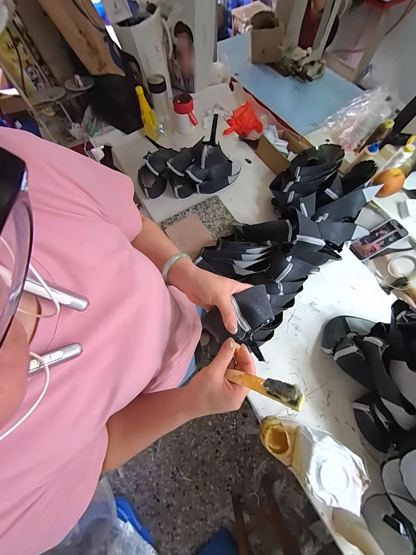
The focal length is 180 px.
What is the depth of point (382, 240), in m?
0.68
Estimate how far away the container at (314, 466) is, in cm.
47.7
